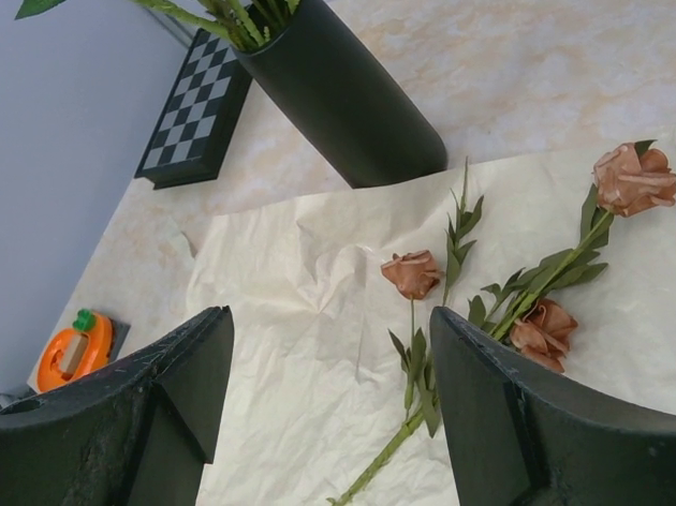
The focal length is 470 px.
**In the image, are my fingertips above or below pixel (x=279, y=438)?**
above

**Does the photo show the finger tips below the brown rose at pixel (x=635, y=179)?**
yes

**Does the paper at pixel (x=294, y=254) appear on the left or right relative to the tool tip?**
left

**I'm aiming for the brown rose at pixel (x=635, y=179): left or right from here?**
right

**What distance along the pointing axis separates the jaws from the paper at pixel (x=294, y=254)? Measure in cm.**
21.9

